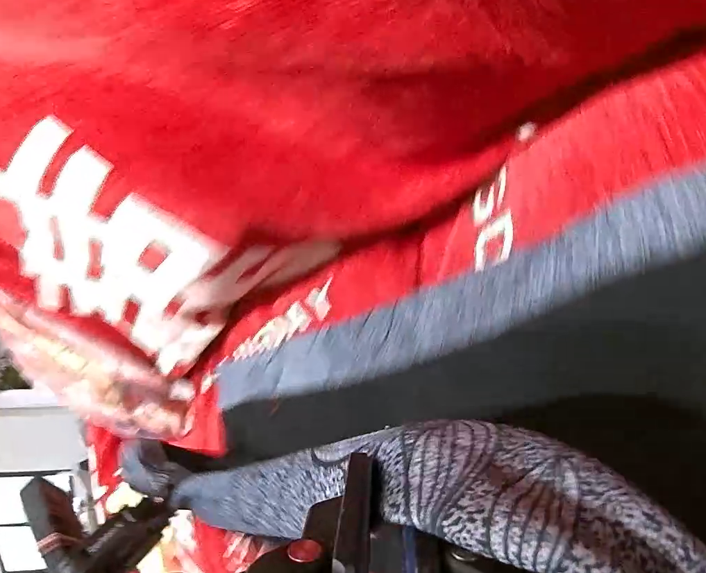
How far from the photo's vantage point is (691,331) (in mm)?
119

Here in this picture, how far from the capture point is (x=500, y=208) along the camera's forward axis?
0.230 metres

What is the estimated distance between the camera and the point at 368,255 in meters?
0.341

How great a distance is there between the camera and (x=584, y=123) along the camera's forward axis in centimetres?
18.1

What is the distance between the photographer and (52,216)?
0.317 m

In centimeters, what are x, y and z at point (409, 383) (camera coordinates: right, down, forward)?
(3.2, 5.4, 23.3)

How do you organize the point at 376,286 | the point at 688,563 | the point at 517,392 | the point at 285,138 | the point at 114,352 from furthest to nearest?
1. the point at 114,352
2. the point at 376,286
3. the point at 285,138
4. the point at 517,392
5. the point at 688,563

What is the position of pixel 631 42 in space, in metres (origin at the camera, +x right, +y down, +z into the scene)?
(0.117, -0.115, 0.137)

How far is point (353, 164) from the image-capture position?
25.9 centimetres

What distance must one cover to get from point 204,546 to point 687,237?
2.180 ft

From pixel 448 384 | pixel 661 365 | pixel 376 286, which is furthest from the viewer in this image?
pixel 376 286

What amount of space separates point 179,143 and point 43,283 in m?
0.361

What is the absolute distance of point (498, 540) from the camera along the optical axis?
70mm

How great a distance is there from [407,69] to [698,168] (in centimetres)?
12.9

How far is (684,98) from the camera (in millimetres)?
136

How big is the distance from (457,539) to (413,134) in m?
0.202

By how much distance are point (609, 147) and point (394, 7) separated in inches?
4.53

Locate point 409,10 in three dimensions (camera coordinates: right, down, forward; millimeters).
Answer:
(19, -108, 139)

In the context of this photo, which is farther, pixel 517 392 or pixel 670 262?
pixel 517 392

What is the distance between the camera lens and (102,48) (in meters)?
0.180

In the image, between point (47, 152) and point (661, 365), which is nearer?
point (661, 365)

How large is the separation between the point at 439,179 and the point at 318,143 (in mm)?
76

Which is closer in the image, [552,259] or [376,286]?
[552,259]
